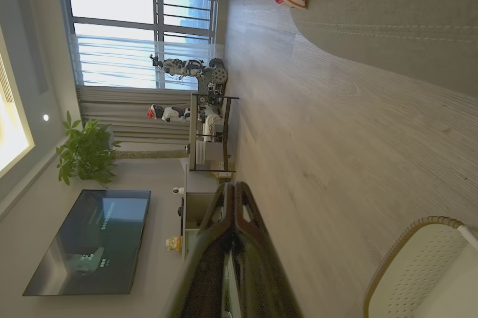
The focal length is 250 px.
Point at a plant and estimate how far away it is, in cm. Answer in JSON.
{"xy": [86, 154], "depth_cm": 338.6}
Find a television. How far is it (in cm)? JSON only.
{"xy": [94, 242], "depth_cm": 235.8}
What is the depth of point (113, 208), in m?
2.71
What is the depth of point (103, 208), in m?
2.72
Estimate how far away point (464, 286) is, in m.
0.38
